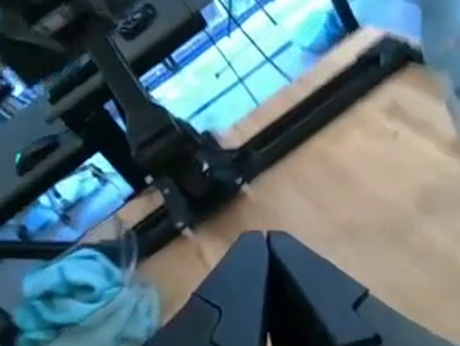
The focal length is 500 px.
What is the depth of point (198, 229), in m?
0.742
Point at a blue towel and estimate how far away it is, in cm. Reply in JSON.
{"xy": [87, 314], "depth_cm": 57.4}
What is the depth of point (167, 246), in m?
0.755
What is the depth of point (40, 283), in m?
0.636
